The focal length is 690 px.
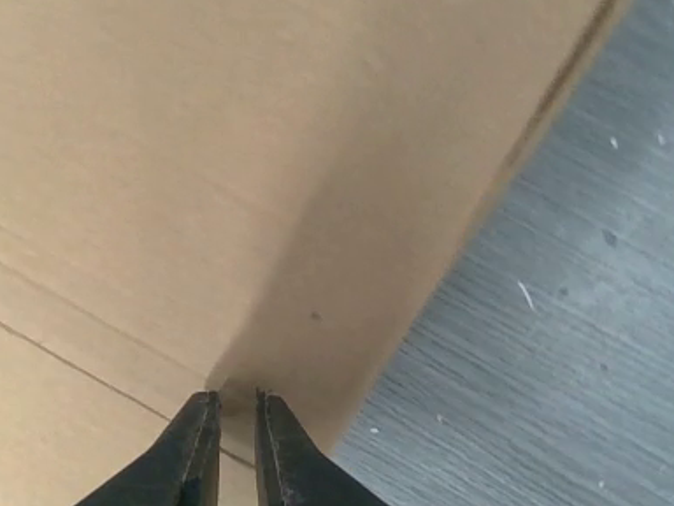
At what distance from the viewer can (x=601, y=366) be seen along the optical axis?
228mm

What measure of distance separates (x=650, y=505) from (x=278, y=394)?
0.153 m

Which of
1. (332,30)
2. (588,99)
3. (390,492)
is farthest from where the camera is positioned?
(390,492)

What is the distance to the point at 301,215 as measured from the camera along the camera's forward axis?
146 mm

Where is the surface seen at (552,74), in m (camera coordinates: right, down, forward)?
(0.041, -0.034, 0.142)

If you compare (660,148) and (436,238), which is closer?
(436,238)

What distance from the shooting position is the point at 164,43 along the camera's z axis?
0.143 meters

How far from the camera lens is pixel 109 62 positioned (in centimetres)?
14.4

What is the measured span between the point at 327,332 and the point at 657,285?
12.1 cm

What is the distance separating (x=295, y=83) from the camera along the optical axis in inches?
5.63

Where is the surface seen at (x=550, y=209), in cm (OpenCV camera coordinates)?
(6.3, -1.2, 22.0)

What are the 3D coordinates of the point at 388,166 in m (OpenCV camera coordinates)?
(0.010, -0.017, 0.145)

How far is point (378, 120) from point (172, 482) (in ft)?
0.277

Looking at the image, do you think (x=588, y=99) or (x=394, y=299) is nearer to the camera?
(x=394, y=299)

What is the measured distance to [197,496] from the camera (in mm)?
94

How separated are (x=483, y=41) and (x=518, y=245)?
95mm

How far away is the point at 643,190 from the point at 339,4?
11.9 cm

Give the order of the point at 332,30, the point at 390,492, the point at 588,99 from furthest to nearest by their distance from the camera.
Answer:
the point at 390,492, the point at 588,99, the point at 332,30

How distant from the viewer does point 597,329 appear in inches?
8.90

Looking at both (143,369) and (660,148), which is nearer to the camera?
(143,369)

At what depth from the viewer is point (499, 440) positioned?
239mm

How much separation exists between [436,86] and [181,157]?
0.053 metres

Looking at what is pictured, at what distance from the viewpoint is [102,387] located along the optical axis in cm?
15.3
